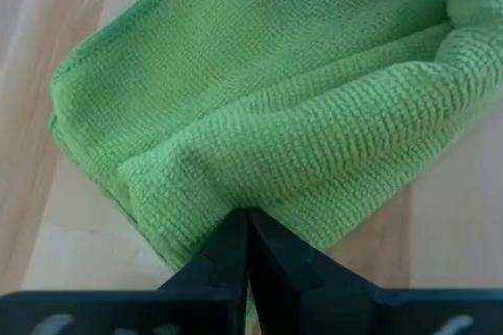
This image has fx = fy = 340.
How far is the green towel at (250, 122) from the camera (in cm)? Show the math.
Physical size ≈ 14.9 cm
Edge pixels: (51, 122), (471, 122)
Size in pixels = 471 - 51 = 420 px
Depth = focal length × physical size / size in pixels = 340 × 14.9 / 420 = 12.1 cm
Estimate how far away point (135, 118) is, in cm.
12.7
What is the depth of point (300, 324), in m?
0.058
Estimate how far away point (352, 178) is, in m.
0.106
